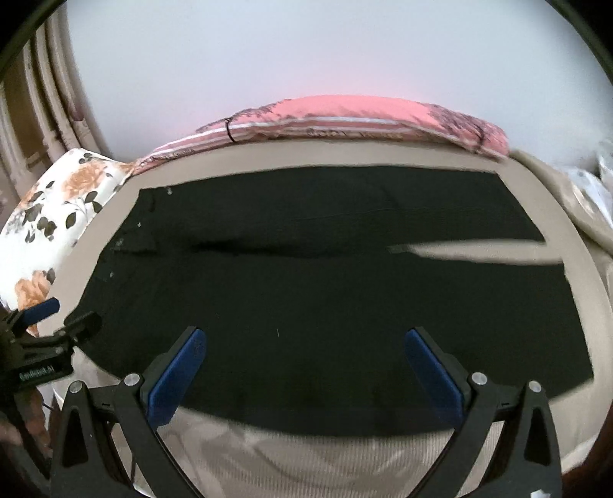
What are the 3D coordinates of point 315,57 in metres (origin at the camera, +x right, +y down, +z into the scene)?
(0.029, -0.529, 0.454)

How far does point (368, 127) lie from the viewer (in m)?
0.420

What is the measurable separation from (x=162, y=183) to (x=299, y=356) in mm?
509

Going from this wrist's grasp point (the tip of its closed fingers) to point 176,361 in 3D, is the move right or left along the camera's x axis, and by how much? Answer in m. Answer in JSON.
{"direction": "left", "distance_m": 0.052}

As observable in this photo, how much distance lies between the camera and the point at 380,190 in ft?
1.084

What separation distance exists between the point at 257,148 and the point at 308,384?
0.482m

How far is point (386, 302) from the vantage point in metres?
0.219

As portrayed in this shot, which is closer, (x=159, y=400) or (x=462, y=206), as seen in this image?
(x=159, y=400)

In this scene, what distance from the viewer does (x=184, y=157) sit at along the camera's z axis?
54.6cm

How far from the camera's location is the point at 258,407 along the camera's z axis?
0.170 metres

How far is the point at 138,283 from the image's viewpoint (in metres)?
0.272

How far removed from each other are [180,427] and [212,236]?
0.741 feet

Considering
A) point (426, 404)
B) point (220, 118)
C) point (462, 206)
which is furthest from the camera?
point (220, 118)

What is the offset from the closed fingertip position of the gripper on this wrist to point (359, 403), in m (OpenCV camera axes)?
(0.044, 0.080, 0.034)

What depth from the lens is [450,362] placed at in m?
0.073

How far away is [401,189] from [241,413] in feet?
1.155

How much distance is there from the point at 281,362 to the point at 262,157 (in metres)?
0.403

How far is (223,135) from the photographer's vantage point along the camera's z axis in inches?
19.33

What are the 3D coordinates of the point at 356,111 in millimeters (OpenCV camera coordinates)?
(104, -300, 405)

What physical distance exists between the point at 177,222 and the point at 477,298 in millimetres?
398

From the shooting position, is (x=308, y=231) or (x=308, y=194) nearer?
(x=308, y=231)

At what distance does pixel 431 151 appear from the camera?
410 millimetres

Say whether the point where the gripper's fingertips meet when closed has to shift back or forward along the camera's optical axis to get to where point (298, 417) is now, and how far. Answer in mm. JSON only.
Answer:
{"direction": "forward", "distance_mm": 32}

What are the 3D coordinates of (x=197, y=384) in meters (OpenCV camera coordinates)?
(-0.102, 0.119, 0.186)

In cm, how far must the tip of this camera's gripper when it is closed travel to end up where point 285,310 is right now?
10.2

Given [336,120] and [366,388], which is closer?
[366,388]

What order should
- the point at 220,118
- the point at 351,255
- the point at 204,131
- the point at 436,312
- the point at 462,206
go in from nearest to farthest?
the point at 436,312 < the point at 351,255 < the point at 462,206 < the point at 204,131 < the point at 220,118
